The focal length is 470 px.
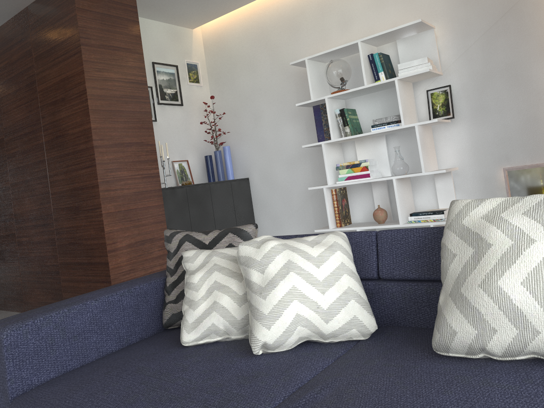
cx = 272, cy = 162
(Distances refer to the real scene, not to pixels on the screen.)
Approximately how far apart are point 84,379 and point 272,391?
2.05ft

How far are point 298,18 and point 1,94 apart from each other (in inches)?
109

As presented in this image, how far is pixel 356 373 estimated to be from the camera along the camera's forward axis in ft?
3.95

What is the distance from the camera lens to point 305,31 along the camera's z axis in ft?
14.0

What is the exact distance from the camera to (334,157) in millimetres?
3944

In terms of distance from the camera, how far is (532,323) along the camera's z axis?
41.9 inches

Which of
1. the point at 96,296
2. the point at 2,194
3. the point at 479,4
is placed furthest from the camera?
the point at 2,194

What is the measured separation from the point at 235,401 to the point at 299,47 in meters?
3.56

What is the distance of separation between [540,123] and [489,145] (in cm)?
35

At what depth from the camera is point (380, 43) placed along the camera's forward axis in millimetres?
3724

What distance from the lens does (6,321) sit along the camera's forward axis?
154 centimetres

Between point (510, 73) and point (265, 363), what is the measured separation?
2.80 m

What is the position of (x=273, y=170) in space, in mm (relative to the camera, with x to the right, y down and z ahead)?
(13, 84, 4558)

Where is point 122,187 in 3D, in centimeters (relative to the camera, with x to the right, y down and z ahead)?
(-112, 19, 351)

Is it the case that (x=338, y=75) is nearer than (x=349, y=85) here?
Yes

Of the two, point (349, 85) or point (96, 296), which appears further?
point (349, 85)

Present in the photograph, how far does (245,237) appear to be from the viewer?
1.92 metres

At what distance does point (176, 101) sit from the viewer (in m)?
4.63

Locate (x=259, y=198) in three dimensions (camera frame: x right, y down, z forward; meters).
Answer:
(-0.12, 0.37, 4.68)

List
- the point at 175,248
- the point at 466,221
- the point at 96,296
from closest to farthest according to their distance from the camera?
the point at 466,221
the point at 96,296
the point at 175,248

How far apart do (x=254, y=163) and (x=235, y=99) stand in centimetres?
69

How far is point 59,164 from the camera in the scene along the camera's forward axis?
3669 millimetres

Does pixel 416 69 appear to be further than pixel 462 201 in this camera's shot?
Yes
